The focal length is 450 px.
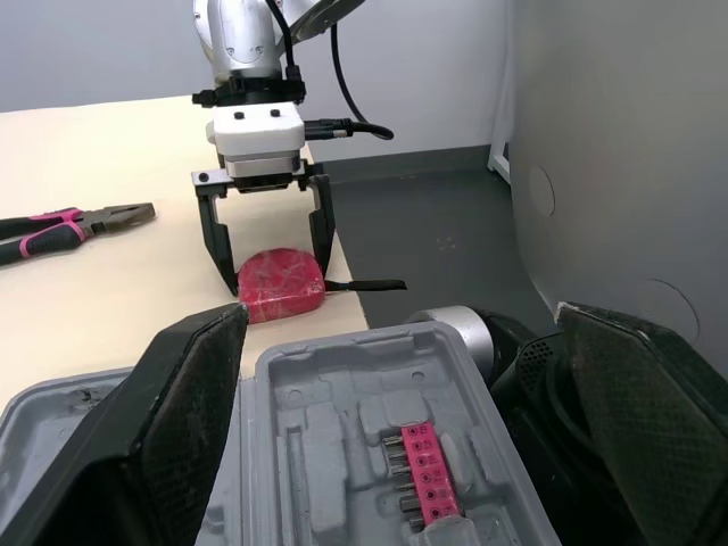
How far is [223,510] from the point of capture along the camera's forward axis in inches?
7.73

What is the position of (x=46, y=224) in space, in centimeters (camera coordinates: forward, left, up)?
(36.1, 26.2, 4.1)

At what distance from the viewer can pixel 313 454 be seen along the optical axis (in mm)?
214

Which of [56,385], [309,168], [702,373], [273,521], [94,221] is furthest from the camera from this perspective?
[94,221]

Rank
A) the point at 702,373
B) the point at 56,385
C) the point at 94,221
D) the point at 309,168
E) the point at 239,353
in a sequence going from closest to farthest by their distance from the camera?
the point at 702,373 < the point at 239,353 < the point at 56,385 < the point at 309,168 < the point at 94,221

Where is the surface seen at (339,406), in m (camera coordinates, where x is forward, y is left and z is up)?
(0.239, 0.015, -0.070)

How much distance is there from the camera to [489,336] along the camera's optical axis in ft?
1.05

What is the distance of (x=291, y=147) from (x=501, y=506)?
20.6cm

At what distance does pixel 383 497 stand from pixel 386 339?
89 mm

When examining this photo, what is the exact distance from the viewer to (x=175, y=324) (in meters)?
0.08

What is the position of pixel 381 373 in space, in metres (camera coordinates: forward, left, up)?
(0.257, -0.008, -0.057)

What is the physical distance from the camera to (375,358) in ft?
0.86

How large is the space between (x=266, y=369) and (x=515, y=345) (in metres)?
0.18

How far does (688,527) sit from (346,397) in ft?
0.63

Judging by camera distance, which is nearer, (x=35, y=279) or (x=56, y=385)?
(x=56, y=385)

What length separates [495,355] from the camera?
328 millimetres

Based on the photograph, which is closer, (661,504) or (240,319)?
(661,504)

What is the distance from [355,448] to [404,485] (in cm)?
2.9

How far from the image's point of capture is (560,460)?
236 mm

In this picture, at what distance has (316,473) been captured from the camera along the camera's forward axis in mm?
207

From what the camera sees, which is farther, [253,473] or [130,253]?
[130,253]

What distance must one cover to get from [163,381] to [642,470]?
0.247 feet

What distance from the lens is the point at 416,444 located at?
21.6 centimetres
